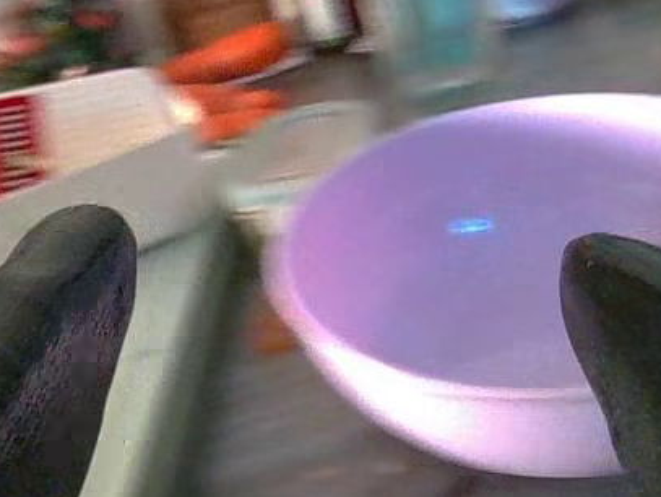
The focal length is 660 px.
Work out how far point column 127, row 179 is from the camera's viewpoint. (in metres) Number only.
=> 0.274
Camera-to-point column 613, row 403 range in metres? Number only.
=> 0.090
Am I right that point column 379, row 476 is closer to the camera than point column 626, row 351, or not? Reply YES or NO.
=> NO.
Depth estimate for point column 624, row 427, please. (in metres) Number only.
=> 0.087
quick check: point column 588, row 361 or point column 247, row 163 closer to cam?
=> point column 588, row 361
